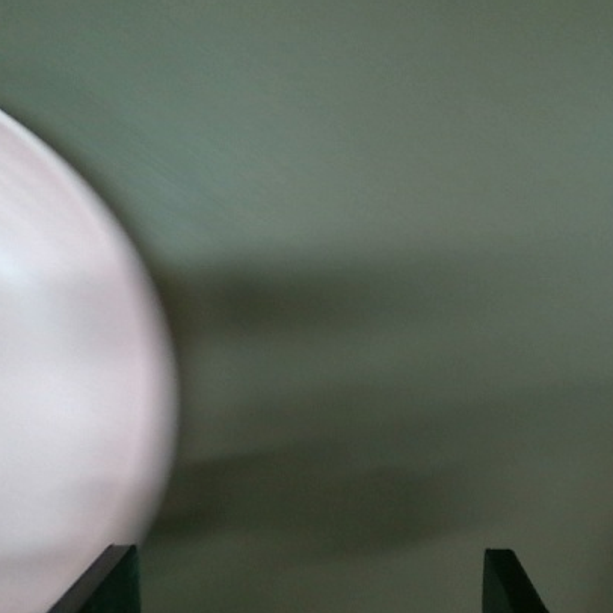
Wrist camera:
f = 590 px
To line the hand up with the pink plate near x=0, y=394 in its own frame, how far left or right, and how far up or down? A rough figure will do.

Move 11 centimeters to the left and 4 centimeters up.

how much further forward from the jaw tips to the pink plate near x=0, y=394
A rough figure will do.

I'd say 4 centimeters.

